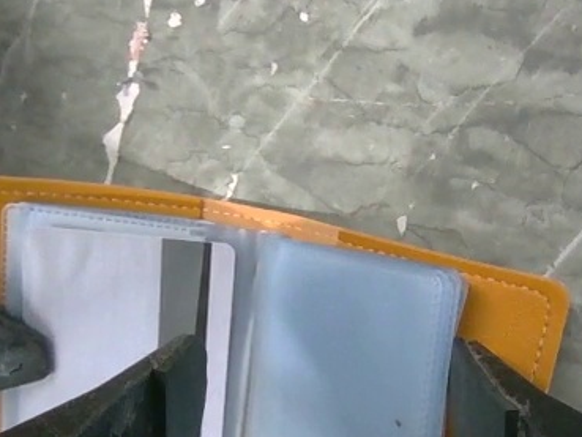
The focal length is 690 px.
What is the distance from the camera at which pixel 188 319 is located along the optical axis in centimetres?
18.4

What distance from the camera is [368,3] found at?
0.574 feet

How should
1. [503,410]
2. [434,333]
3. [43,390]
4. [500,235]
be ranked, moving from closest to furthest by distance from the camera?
[503,410], [434,333], [500,235], [43,390]

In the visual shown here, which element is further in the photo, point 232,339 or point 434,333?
point 232,339

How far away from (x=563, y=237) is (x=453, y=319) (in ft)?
0.132

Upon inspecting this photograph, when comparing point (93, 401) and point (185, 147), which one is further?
point (185, 147)

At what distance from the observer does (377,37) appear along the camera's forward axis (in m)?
0.175

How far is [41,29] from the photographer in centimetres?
20.4

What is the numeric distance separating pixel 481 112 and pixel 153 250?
9.1 cm

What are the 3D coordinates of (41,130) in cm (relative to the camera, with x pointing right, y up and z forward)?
(-7.2, 2.5, 20.8)

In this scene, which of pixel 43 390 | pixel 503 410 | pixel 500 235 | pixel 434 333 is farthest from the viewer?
pixel 43 390

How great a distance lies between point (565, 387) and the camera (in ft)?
0.557

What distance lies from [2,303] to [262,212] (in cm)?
7.3

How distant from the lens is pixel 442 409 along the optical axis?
0.500 feet

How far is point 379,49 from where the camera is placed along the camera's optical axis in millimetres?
175

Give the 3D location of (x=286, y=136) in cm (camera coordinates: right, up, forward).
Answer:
(-0.1, 2.2, 18.5)

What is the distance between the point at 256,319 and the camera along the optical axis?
183 mm

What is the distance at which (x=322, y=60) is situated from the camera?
0.180 meters

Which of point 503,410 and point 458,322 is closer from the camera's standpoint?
point 503,410

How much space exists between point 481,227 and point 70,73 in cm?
12.3

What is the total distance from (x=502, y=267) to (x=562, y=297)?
1.8cm

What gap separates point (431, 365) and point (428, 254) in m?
0.034

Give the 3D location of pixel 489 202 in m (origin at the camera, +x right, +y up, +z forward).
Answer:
(0.051, 0.004, 0.171)
